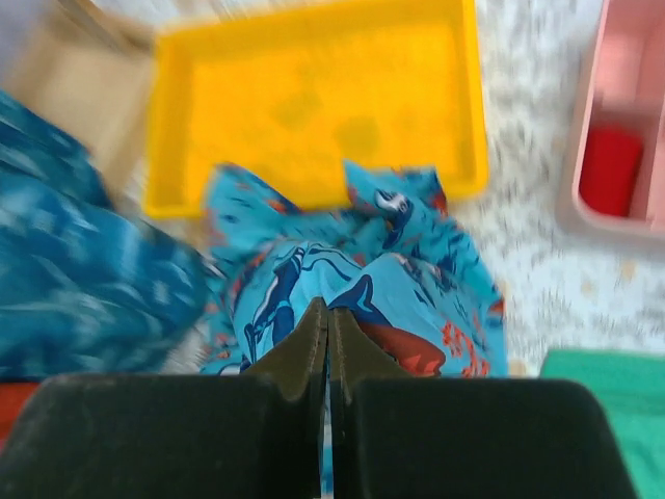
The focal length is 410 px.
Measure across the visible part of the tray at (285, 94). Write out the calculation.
Actual size ≈ 36.9 cm
Edges: (150, 117), (480, 94)
Size in pixels = √((480 - 150)² + (117 - 94)²) = 331 px
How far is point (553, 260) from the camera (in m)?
0.41
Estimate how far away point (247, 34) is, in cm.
50.4
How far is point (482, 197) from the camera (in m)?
0.43
